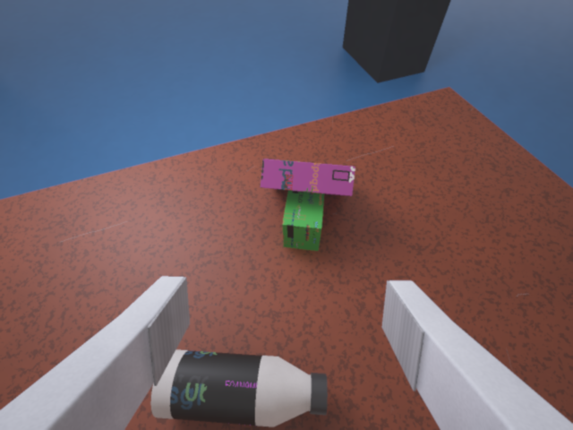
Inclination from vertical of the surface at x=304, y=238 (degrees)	0°
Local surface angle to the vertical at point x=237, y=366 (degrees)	60°
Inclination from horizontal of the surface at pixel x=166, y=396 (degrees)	27°
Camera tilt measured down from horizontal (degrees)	55°
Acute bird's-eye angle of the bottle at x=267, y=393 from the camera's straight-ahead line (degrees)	85°
